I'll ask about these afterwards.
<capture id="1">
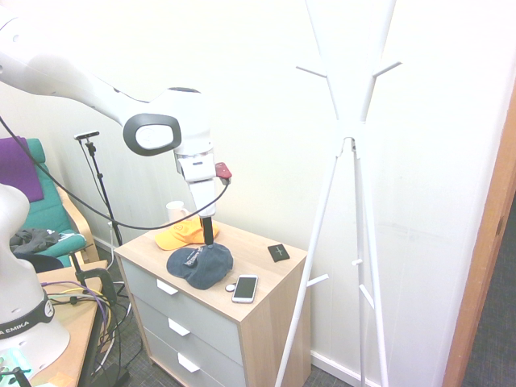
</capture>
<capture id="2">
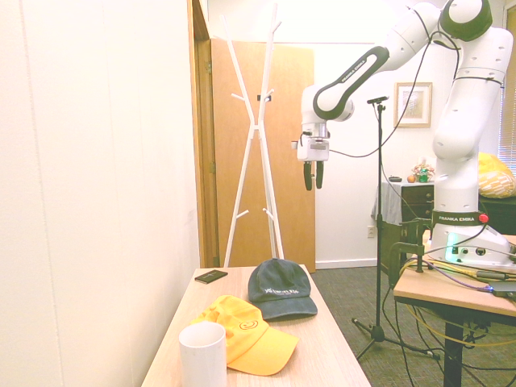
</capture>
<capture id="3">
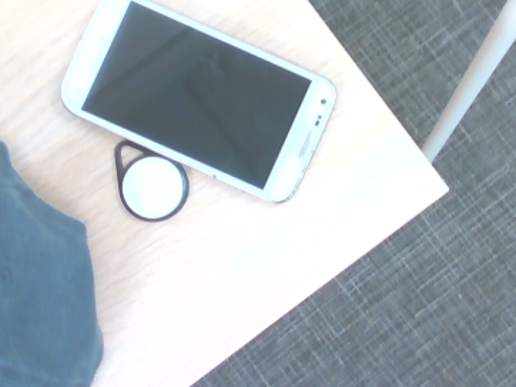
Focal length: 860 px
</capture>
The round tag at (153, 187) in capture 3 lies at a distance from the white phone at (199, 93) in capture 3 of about 53 mm.
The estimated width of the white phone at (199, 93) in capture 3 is 67 mm.
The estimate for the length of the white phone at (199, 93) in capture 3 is 127 mm.
